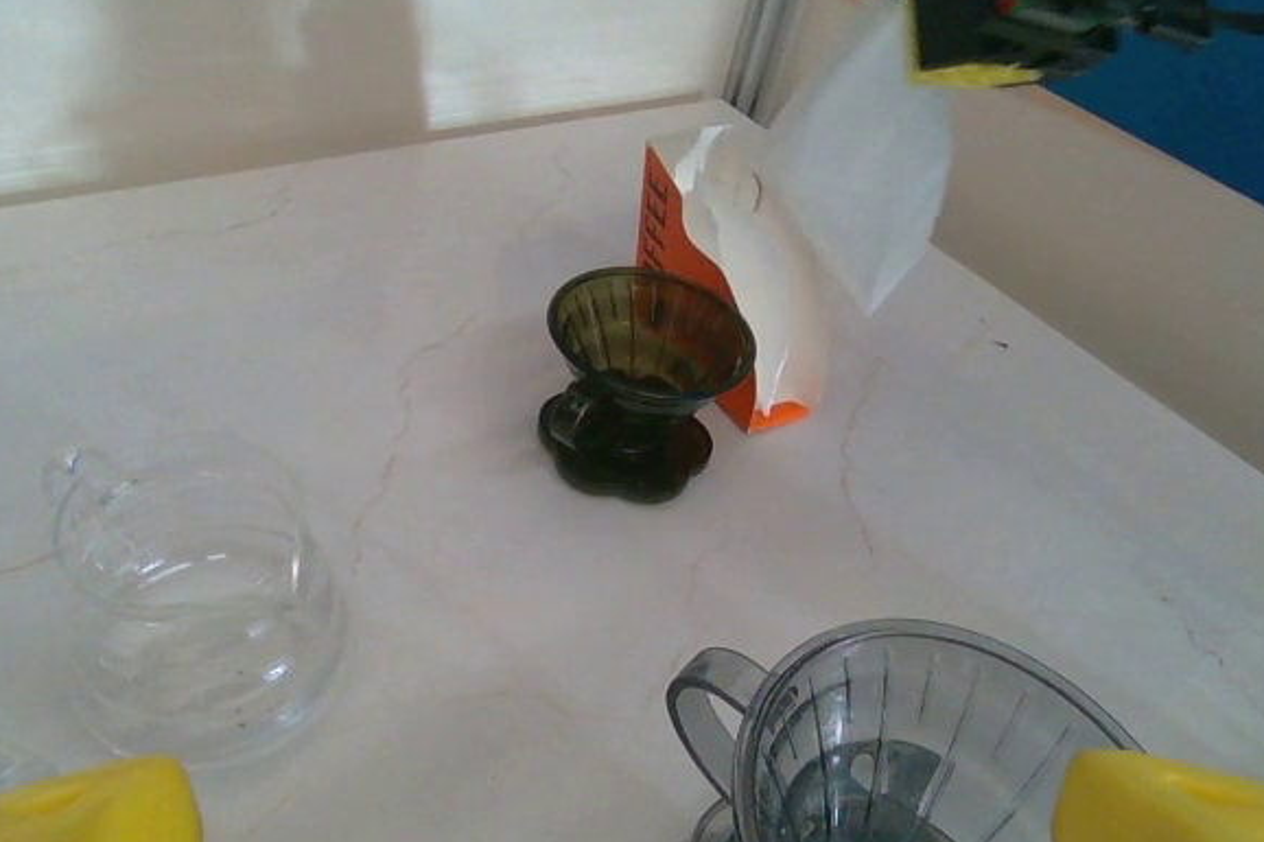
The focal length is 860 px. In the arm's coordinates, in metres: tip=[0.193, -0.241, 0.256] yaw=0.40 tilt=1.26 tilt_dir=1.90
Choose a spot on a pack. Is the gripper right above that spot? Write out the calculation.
Pack: at (777, 316)
Where the gripper would land: below the image
Error right in the image ≈ 0.125 m
Error up in the image ≈ 0.371 m
Image right, in the arm's axes = (cos(yaw), sin(yaw)) = (cos(0.40), sin(0.40)) = (0.921, 0.389)
Image up, in the arm's axes = (-sin(yaw), cos(yaw)) = (-0.389, 0.921)
Move = error right × image right + error up × image up = 0.125 × (0.921, 0.389) + 0.371 × (-0.389, 0.921) = (-0.029, 0.390) m
New position = tip + move = (0.193, -0.241) + (-0.029, 0.390) = (0.164, 0.149) m
Distance to move = √((-0.029)² + 0.390²) = 0.391 m
Lined up (within 0.02 m)? 0.391 ≥ 0.02, so no
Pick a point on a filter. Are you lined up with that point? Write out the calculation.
Filter: at (862, 162)
Where the gripper would land: below the image
Error right in the image ≈ 0.127 m
Error up in the image ≈ 0.339 m
Image right, in the arm's axes = (cos(yaw), sin(yaw)) = (cos(0.40), sin(0.40)) = (0.921, 0.389)
Image up, in the arm's axes = (-sin(yaw), cos(yaw)) = (-0.389, 0.921)
Move = error right × image right + error up × image up = 0.127 × (0.921, 0.389) + 0.339 × (-0.389, 0.921) = (-0.015, 0.362) m
New position = tip + move = (0.193, -0.241) + (-0.015, 0.362) = (0.178, 0.121) m
Distance to move = √((-0.015)² + 0.362²) = 0.362 m
Lined up (within 0.02 m)? 0.362 ≥ 0.02, so no
